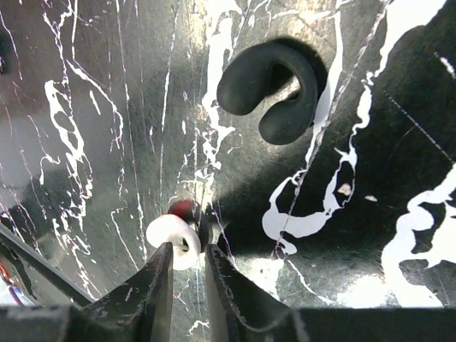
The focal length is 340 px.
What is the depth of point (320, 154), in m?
0.096
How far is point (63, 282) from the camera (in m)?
0.361
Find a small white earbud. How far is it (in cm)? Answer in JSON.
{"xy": [168, 227], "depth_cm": 15.0}
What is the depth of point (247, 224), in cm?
13.0
